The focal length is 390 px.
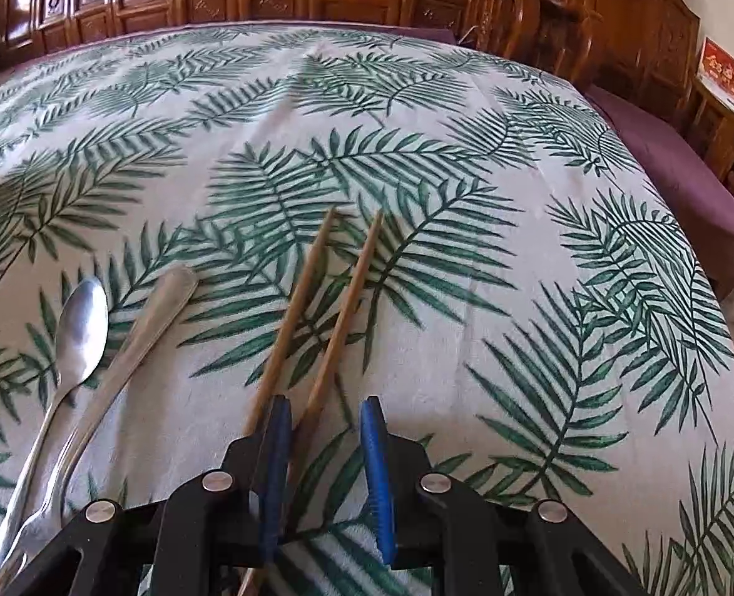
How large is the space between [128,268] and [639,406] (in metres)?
0.251

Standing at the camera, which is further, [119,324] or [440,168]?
[440,168]

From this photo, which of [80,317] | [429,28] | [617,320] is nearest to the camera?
[80,317]

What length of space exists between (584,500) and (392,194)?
0.175 meters

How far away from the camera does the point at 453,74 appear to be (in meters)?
0.365

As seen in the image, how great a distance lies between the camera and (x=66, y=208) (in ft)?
0.585

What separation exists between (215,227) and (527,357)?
156 mm

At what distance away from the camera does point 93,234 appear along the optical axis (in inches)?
6.58

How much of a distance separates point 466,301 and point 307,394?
0.081 metres

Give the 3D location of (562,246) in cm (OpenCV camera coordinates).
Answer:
(11.4, -3.1, 20.2)

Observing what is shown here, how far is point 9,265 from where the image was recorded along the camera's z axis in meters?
0.147

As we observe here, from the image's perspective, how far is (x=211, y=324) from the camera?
5.66 inches

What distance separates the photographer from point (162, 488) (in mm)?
103

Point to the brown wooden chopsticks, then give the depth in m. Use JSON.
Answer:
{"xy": [340, 334], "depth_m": 0.148}

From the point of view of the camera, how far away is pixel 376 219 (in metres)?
0.191

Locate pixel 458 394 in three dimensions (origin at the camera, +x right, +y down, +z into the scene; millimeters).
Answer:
(35, 36, 139)

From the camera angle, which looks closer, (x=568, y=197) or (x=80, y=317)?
(x=80, y=317)

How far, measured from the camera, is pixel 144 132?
23.3 cm
